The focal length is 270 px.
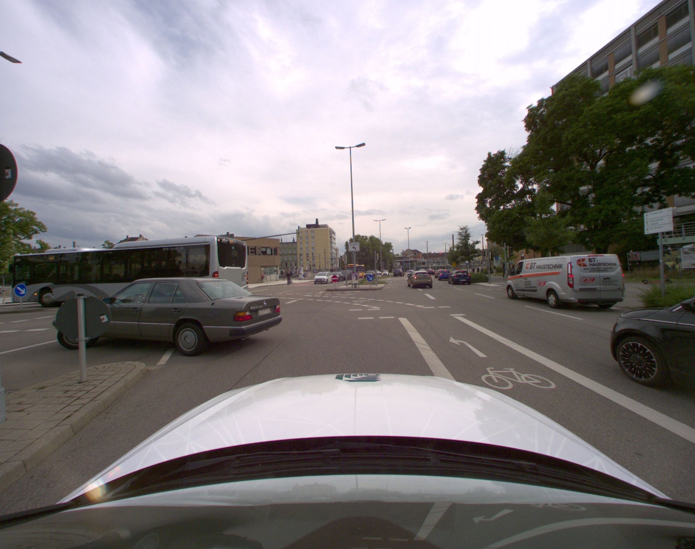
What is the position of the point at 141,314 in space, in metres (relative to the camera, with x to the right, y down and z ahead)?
(-4.01, 0.77, 5.42)

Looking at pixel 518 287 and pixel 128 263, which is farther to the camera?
pixel 128 263

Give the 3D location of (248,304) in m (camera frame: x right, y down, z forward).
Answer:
(-1.78, 0.54, 4.95)

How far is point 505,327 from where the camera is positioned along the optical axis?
688 cm

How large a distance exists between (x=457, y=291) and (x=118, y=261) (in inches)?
791

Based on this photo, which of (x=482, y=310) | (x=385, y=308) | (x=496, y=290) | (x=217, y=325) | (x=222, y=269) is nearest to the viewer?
(x=217, y=325)

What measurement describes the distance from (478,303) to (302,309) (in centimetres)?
765

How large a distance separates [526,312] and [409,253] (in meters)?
69.7

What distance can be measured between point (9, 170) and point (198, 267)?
10268 millimetres

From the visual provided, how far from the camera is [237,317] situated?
16.3 feet

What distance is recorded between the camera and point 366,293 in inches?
723

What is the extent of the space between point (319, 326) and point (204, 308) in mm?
3233

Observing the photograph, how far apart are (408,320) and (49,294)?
18860mm

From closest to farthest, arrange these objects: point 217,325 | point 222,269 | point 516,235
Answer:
point 217,325 → point 222,269 → point 516,235

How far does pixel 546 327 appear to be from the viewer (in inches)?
267

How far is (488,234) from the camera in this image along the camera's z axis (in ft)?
102

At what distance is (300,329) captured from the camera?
284 inches

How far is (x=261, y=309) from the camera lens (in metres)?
5.30

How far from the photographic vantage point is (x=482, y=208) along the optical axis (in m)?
35.6

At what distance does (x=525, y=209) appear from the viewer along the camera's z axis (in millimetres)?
27930

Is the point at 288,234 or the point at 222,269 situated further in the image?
the point at 288,234

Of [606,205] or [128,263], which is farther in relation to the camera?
[606,205]

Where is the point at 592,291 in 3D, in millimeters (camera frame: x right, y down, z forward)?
(8094, 548, 8817)
